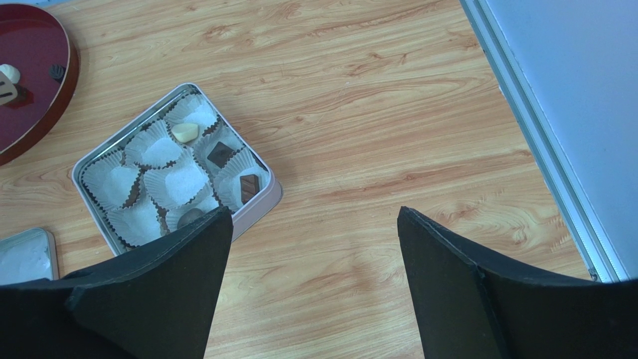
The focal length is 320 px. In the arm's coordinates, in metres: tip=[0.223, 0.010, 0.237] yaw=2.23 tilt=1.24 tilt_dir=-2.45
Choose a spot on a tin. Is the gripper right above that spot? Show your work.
Tin: at (258, 215)
Where the gripper would land: (336, 264)
Offset right in the picture ≈ -0.088 m
Offset up in the picture ≈ 0.055 m
Picture right, in the arm's axes = (cos(yaw), sin(yaw)) = (cos(2.23), sin(2.23)) = (-0.612, 0.790)
Picture up, in the arm's axes = (-sin(yaw), cos(yaw)) = (-0.790, -0.612)
Move = offset right × picture right + offset up × picture up = -0.088 × (-0.612, 0.790) + 0.055 × (-0.790, -0.612) = (0.010, -0.103) m
Target = tip + move = (0.223, 0.010) + (0.010, -0.103) = (0.233, -0.093) m
Distance to move = √(0.010² + (-0.103)²) = 0.103 m
Lined up (within 0.02 m)? 0.103 ≥ 0.02, so no
